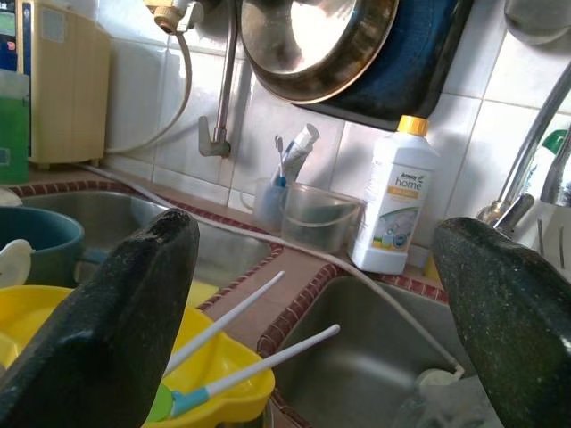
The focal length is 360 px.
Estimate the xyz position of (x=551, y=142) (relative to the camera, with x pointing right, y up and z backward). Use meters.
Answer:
(0.349, 0.086, -0.463)

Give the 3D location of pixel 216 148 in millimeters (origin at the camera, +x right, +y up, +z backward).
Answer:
(-124, 109, -649)

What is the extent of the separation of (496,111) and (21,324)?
59.7cm

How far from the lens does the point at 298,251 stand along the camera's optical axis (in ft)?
1.80

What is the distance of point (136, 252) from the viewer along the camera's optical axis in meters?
0.07

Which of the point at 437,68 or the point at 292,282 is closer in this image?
the point at 292,282

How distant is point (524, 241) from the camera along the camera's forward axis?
47.5 centimetres

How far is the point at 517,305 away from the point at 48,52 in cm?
75.8

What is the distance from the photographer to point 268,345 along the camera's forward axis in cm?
31.7

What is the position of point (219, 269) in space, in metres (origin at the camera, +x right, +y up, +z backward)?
(-0.118, -0.110, -0.638)

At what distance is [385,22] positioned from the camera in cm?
48.6

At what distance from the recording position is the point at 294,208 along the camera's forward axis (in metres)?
0.53

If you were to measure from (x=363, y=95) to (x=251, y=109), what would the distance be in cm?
21.9

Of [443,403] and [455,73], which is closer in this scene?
[443,403]

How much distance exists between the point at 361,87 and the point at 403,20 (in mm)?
103

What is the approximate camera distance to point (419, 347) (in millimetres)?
516

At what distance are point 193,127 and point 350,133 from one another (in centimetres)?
31.4

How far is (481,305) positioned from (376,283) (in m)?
0.47

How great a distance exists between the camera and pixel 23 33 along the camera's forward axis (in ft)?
1.96

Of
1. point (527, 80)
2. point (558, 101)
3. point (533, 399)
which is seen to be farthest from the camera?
point (527, 80)

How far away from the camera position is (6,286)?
18.9 cm

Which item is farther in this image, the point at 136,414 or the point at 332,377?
the point at 332,377

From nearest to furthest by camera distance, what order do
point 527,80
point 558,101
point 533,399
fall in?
point 533,399
point 558,101
point 527,80
